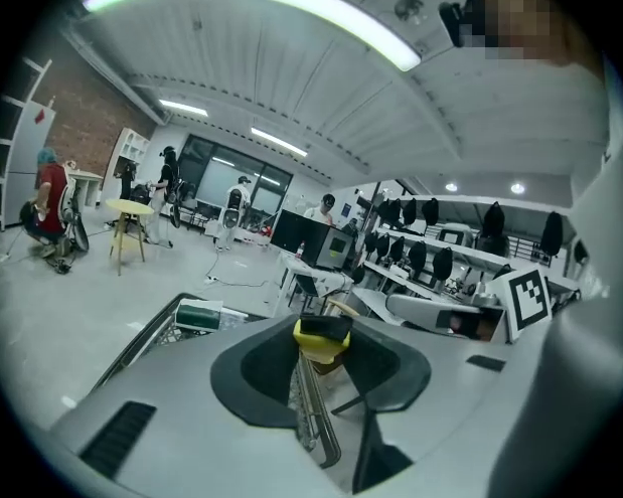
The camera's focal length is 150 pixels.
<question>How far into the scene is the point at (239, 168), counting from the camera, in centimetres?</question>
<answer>388.2 centimetres, roughly.</answer>
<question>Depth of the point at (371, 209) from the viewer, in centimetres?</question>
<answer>574.8 centimetres.</answer>
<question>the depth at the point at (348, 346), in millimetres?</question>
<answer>Depth: 90 millimetres.</answer>
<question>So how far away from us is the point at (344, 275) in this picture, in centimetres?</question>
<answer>The point at (344, 275) sits about 178.3 centimetres away.</answer>
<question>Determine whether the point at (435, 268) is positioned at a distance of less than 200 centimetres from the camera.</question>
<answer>Yes</answer>
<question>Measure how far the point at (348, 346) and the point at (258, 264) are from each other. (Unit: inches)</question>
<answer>124.9 inches</answer>
